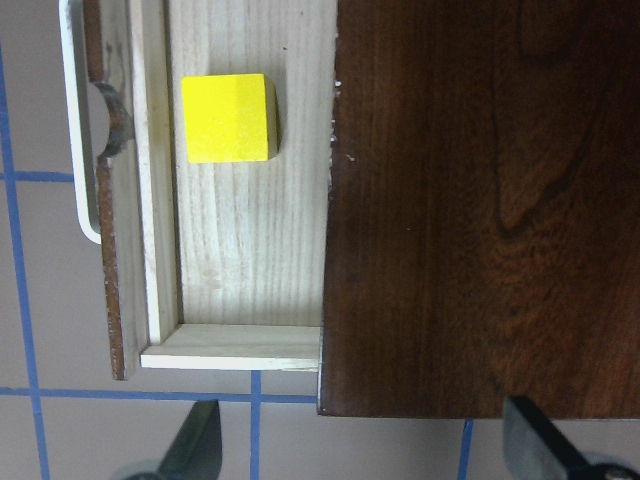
Prompt: my fingertips and the glossy dark-brown wooden box at 480,200, less than 20 centimeters apart? (Y/N)
Response: Y

Prompt: my fingertips and the long shallow drawer at 251,260, less than 30 centimeters apart? (Y/N)
Response: Y

Prompt: my fingertips and the small bright yellow cube block at 228,117, less than 34 centimeters apart? (Y/N)
Response: Y

